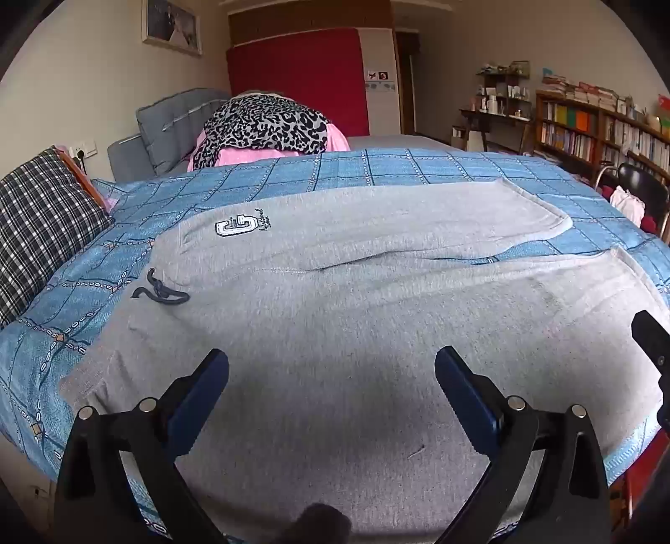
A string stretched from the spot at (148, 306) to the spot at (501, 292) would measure 338mm.
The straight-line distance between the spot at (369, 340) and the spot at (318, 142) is 1045mm.
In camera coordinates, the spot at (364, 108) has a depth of 3009mm.
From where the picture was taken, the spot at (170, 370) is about 155mm away.
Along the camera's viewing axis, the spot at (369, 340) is 181mm out.
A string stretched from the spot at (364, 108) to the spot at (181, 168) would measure 2815mm.
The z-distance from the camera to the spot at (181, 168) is 1201mm.
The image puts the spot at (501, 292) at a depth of 200mm.
